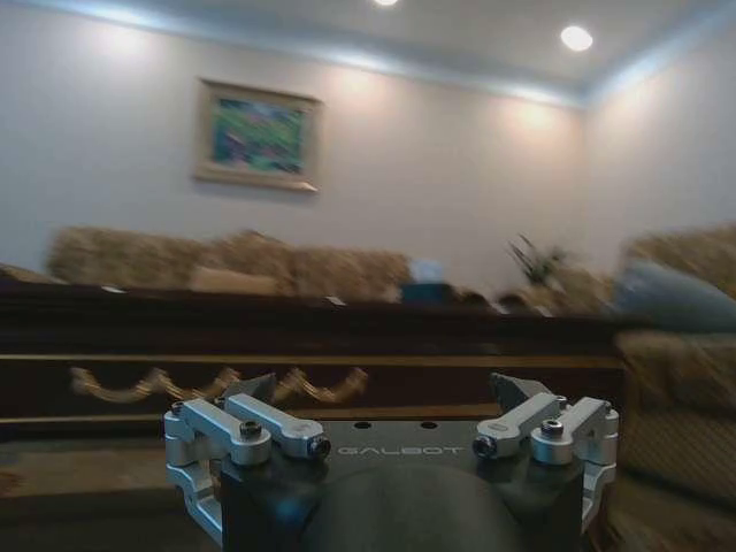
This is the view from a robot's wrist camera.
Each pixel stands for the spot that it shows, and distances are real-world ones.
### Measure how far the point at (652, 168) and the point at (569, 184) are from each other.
~0.63 meters.

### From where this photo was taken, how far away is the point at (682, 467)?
~1.25 meters.

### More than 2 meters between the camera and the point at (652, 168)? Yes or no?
Yes.

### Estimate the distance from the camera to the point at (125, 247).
~2.37 meters.

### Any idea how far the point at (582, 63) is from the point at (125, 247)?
~3.46 meters.

